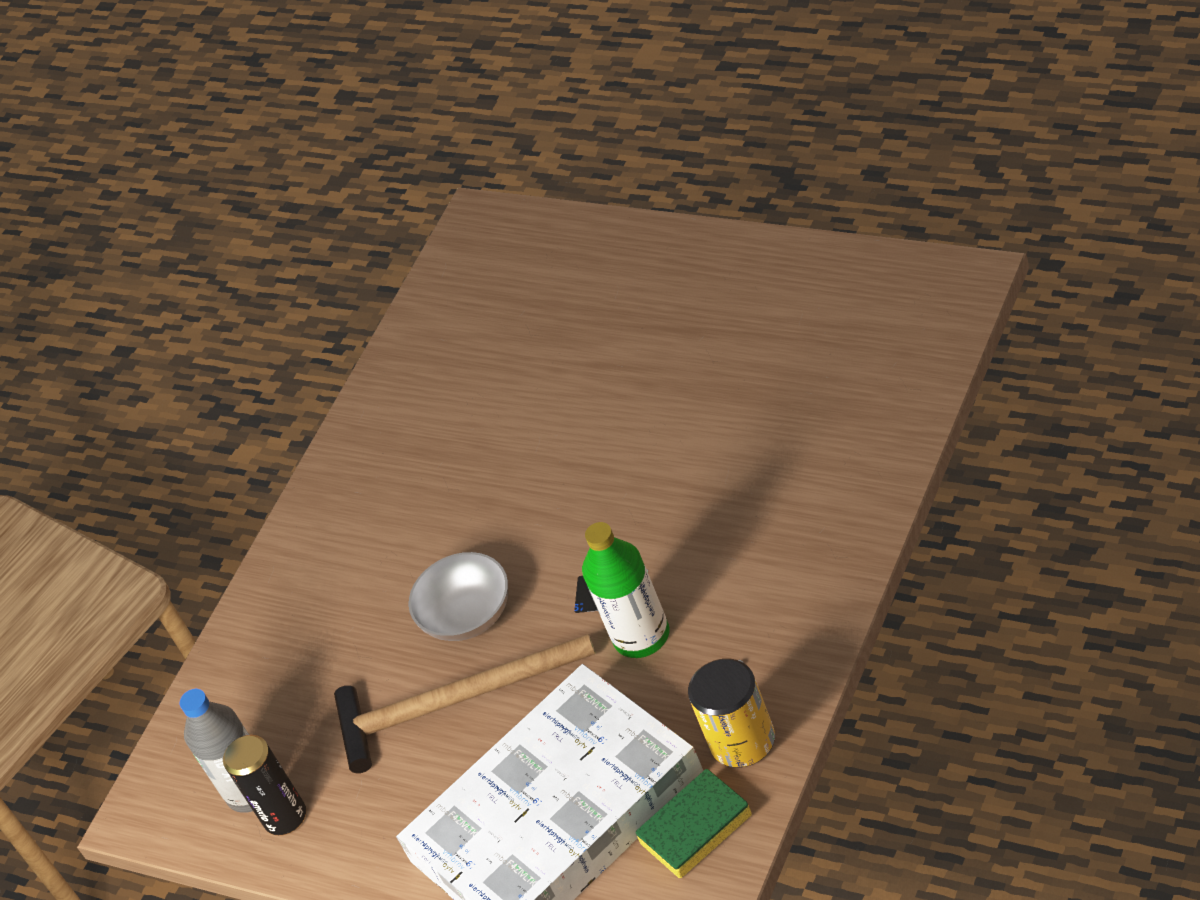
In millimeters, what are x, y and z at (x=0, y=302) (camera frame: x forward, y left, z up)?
(5213, 1164, 286)

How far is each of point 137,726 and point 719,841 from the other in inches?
70.34

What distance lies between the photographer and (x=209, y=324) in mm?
5014

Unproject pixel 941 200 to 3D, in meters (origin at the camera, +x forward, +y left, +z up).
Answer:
(4.722, -0.601, 0.439)

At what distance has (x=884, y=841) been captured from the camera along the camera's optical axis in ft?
12.835

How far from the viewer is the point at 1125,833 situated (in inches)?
150.27

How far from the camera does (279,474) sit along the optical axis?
15.469ft

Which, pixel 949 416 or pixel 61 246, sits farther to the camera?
pixel 61 246

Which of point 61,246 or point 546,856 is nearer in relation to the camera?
point 546,856

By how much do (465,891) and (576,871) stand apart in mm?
120

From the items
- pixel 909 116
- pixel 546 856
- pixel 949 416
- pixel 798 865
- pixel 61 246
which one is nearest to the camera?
pixel 546 856

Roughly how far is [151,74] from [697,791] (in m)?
3.067

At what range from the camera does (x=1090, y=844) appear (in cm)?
382.0

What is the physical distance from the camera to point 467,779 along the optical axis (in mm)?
2958

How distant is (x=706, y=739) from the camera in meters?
2.930

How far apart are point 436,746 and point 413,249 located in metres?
2.065

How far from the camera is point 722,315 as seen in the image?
3.389 m
